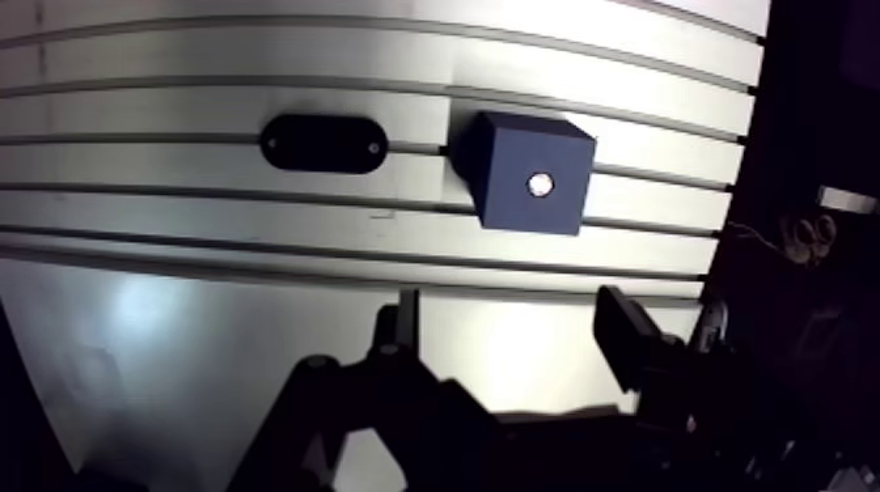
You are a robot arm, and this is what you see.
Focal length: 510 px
longest extent of the black oval holder located at (309, 143): 104 millimeters
the black oval holder located at (309, 143) est. width: 45 millimeters
d(the black oval holder located at (309, 143), the dark blue block located at (517, 149)): 162 millimeters
